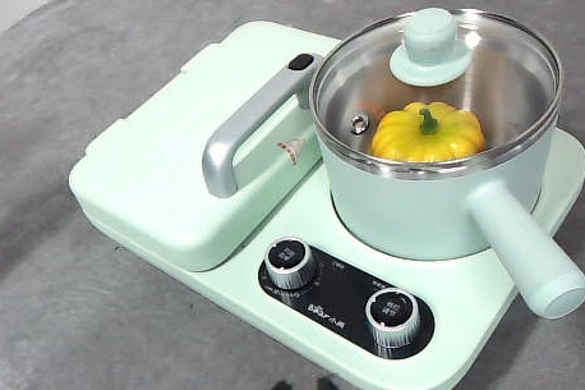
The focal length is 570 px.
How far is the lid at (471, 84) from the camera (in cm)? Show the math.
Real span ≈ 15.2 cm
Edges: (316, 121), (560, 64)
Span in the image = √((560 - 316)² + (121 - 64)²) = 251 px
Distance from the camera = focal length × real span / span in the image = 570 × 15.2 / 251 = 34.5 cm
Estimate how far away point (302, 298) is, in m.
0.395
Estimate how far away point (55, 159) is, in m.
0.635
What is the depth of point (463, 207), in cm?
34.9
